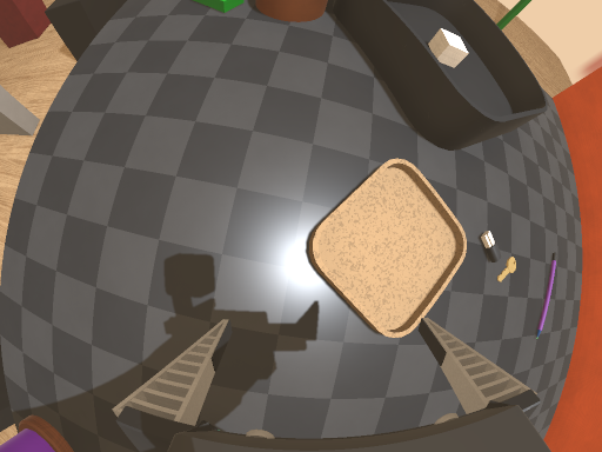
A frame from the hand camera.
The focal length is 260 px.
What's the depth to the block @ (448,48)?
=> Maybe 24.2 cm.
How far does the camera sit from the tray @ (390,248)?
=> I'd say 21.0 cm.
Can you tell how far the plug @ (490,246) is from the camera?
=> 22.4 cm, roughly.
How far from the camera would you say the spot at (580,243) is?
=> Approximately 29.5 cm.
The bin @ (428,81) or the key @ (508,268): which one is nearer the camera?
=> It looks like the bin is nearer.
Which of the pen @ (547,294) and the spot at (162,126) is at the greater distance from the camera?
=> Probably the pen @ (547,294).
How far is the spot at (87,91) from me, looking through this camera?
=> About 18.7 cm from the camera.
